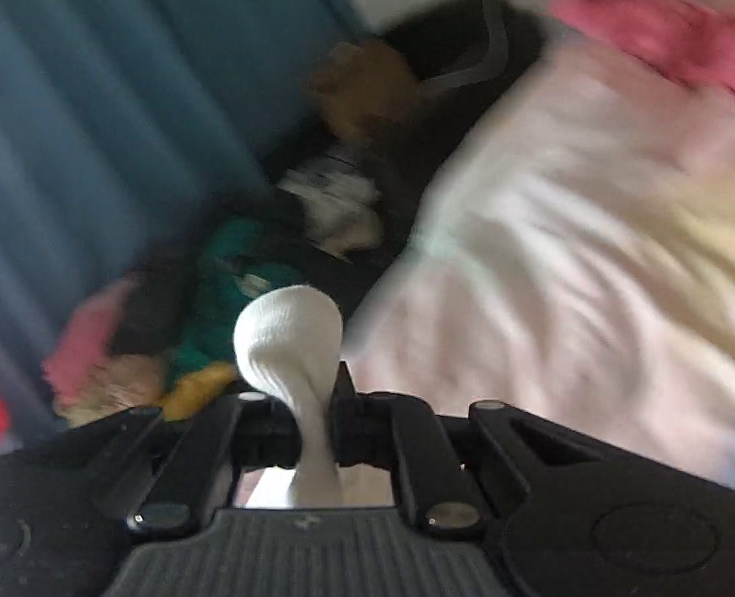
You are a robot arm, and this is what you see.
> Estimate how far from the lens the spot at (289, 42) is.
Approx. 143.3 cm
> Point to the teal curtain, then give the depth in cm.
(35, 75), 101.1 cm
